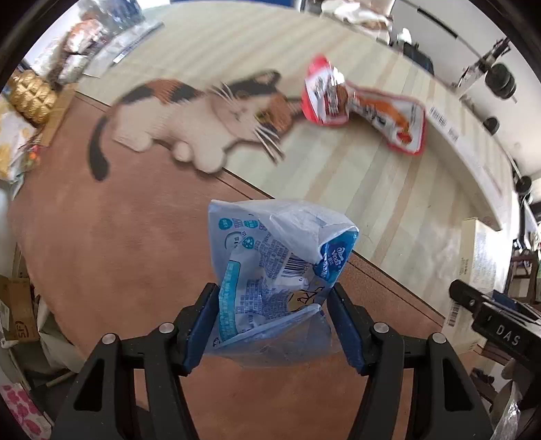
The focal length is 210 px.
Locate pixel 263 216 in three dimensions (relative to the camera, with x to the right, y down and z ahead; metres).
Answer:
(-0.003, -0.001, 0.097)

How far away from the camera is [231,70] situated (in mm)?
229

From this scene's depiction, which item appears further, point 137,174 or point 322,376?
point 137,174

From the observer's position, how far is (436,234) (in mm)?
195

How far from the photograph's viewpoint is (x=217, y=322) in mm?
100

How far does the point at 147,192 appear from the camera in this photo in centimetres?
19.5

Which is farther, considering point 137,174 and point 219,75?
point 219,75

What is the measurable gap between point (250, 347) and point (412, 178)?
0.792 ft

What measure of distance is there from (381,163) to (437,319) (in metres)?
0.205

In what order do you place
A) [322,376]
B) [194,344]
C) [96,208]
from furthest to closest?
[96,208], [322,376], [194,344]

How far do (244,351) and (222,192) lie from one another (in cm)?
14.2

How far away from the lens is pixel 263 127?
21.1 centimetres

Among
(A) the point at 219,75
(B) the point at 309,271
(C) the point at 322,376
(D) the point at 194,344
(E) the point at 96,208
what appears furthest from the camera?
(A) the point at 219,75

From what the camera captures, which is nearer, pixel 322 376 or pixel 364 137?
pixel 322 376

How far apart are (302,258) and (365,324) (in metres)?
0.041

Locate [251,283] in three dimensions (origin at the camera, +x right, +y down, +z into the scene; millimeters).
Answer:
(-10, 33, 107)

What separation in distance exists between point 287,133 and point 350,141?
7.0 centimetres

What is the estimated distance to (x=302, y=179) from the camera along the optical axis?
0.201m

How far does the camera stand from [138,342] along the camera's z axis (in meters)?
0.062

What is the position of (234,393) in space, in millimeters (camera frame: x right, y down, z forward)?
(-37, 176, 159)

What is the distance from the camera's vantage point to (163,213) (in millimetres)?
192

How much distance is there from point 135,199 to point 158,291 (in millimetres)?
100

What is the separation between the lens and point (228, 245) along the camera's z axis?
0.109m
